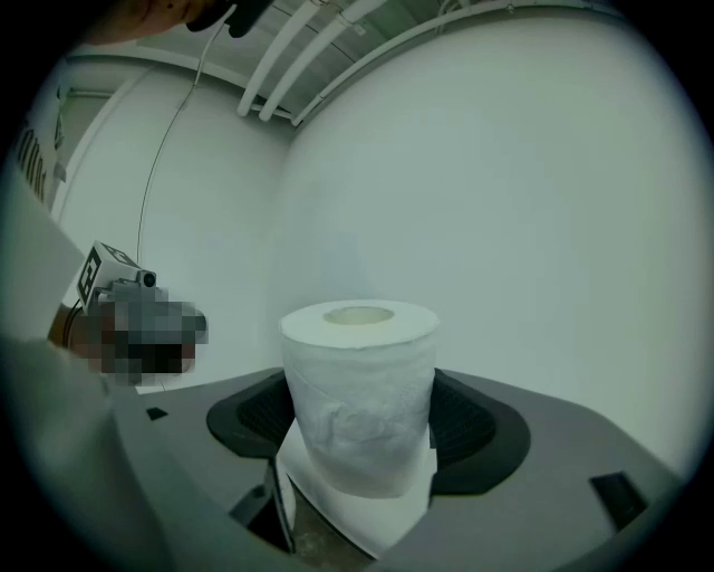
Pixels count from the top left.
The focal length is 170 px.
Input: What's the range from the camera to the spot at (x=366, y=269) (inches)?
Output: 17.6
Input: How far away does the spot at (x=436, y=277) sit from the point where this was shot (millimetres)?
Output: 319
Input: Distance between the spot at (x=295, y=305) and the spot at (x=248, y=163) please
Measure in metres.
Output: 1.192
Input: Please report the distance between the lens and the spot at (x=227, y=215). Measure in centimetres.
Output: 92.4
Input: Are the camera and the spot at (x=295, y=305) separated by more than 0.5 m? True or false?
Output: true
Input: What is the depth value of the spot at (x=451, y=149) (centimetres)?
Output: 30.7
